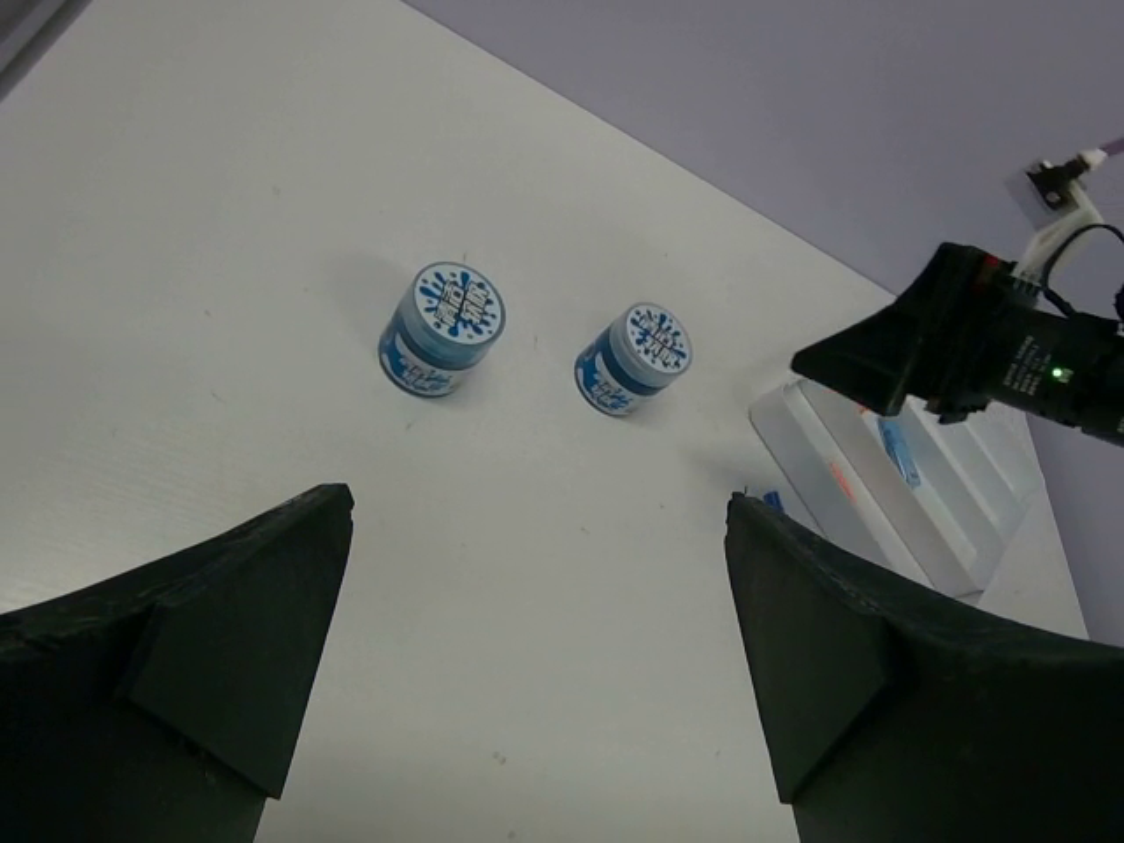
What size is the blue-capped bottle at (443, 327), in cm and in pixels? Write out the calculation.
Physical size ≈ 9.0 cm
Edge pixels: (405, 388), (479, 273)
Size in pixels = √((479 − 405)² + (388 − 273)²) = 137 px
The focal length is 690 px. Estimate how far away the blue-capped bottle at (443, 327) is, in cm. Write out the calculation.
Distance from the camera = focal length × physical size / size in pixels = 690 × 9.0 / 137 = 45.3 cm
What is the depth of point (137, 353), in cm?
38.9
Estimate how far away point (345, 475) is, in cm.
42.1
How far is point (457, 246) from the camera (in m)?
0.543
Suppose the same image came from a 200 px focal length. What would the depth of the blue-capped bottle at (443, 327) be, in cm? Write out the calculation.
Distance from the camera = focal length × physical size / size in pixels = 200 × 9.0 / 137 = 13.1 cm
